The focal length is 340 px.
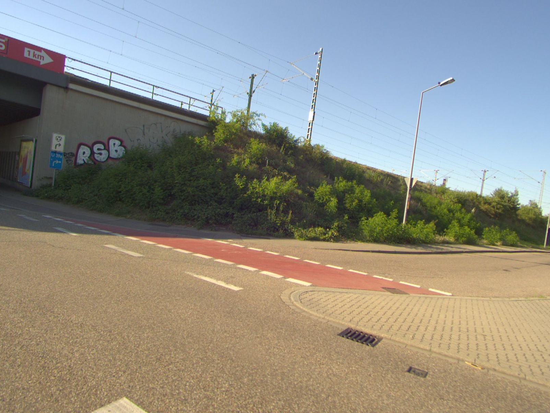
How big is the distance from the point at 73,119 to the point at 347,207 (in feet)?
56.1

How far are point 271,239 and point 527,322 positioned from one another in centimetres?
932

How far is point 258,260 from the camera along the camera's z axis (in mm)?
9131

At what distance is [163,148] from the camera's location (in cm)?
2203

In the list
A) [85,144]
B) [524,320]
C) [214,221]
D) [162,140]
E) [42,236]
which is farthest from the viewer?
[162,140]

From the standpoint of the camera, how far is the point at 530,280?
494 inches

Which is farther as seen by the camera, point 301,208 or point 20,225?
point 301,208

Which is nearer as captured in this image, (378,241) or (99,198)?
(99,198)

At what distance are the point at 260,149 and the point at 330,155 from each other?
8.83 metres

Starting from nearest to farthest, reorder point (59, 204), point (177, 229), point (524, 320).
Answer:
point (524, 320)
point (177, 229)
point (59, 204)

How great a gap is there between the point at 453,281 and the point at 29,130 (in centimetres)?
2467

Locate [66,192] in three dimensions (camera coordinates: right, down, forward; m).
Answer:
(-10.62, -0.66, 17.38)

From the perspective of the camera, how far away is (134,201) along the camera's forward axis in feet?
52.4

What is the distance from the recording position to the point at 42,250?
6.94m

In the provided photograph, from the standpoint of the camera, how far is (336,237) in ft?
54.3

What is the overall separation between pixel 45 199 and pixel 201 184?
824 cm

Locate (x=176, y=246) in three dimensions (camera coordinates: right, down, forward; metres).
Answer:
(-2.81, 1.10, 9.67)

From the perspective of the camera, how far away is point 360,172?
2899 cm

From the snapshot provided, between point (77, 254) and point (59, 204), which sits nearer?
point (77, 254)

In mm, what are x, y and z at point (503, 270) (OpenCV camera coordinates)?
(9734, 2626, 14362)

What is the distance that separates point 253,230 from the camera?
50.4 ft

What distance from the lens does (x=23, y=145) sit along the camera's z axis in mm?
21695

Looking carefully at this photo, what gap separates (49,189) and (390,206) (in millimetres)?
21795
